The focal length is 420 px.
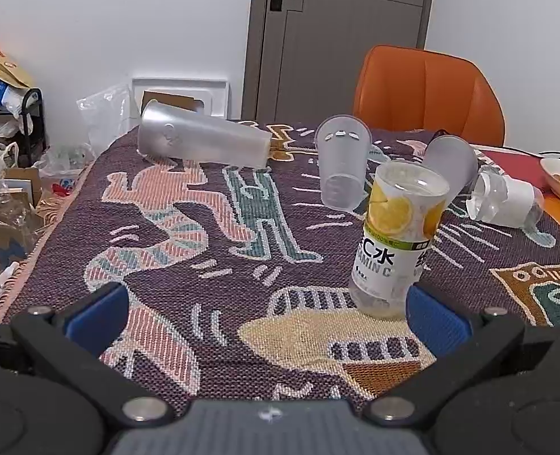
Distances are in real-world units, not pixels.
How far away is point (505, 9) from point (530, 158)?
82.3 cm

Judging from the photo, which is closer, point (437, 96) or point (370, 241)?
point (370, 241)

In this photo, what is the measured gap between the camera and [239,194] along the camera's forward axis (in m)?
0.525

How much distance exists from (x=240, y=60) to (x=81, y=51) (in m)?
0.755

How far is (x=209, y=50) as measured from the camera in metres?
1.772

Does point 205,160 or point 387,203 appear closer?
point 387,203

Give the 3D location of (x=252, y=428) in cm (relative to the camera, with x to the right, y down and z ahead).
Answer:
(-0.4, 3.0, 5.8)

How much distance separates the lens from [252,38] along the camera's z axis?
1770mm

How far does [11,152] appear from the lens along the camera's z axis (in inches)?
59.32

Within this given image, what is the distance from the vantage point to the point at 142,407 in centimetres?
6.2

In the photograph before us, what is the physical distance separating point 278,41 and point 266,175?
1.438m

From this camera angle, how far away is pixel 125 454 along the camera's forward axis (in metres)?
0.050

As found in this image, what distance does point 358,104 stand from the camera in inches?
38.35

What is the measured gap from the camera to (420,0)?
1.766 meters

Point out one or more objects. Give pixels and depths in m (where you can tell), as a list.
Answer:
- orange chair (430, 93): 1.070 m
- patterned woven cloth (183, 260): 0.401 m
- lemon-label cup (396, 237): 0.318 m
- long frosted cup (203, 141): 0.572 m
- clear cup (342, 161)

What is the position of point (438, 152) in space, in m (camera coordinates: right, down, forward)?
(0.225, -0.103, 0.564)

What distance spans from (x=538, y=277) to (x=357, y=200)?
0.800 feet

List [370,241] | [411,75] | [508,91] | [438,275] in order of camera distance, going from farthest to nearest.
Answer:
1. [508,91]
2. [411,75]
3. [438,275]
4. [370,241]
